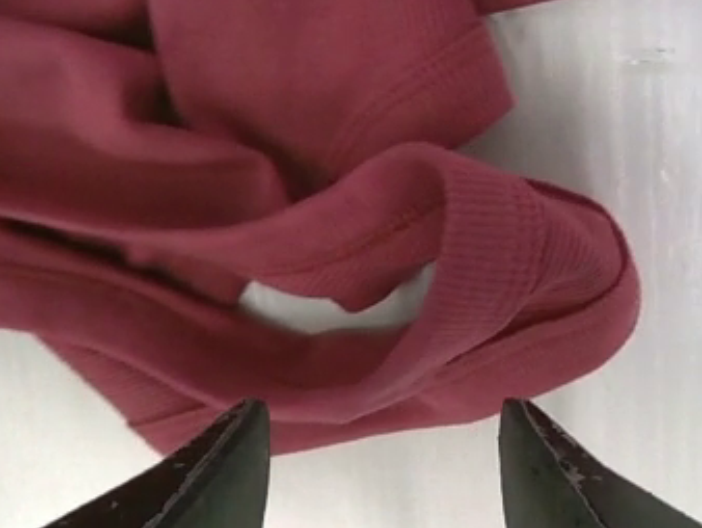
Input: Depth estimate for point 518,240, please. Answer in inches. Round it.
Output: 6in
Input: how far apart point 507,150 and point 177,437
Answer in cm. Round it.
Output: 11cm
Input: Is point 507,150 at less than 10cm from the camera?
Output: no
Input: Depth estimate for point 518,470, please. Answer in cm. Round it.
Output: 13cm
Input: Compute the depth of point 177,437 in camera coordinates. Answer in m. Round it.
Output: 0.22m
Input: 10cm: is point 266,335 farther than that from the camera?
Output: yes
